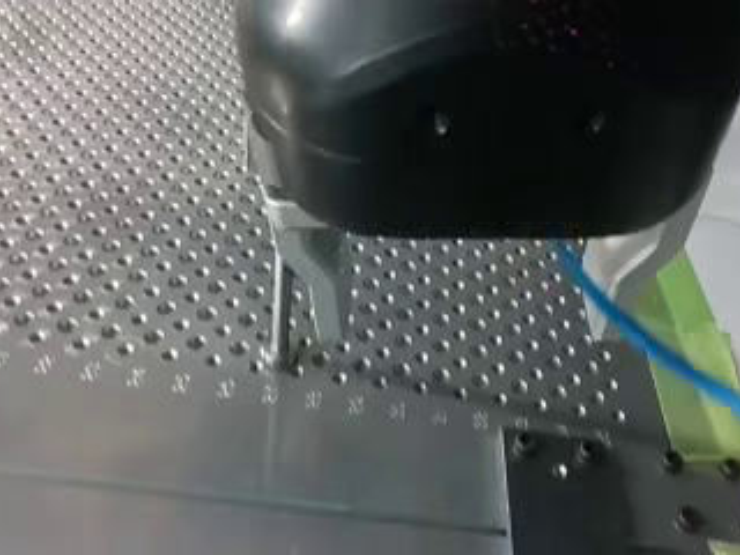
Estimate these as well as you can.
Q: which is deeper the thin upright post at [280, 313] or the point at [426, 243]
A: the point at [426, 243]
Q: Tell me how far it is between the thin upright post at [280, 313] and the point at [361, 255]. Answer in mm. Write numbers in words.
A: ninety-seven millimetres
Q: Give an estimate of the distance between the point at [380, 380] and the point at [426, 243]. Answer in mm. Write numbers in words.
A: one hundred fourteen millimetres
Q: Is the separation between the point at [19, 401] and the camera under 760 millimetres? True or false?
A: true
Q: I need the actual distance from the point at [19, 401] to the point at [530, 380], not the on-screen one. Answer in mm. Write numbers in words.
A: two hundred thirty-five millimetres
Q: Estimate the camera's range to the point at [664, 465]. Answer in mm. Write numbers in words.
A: three hundred nineteen millimetres
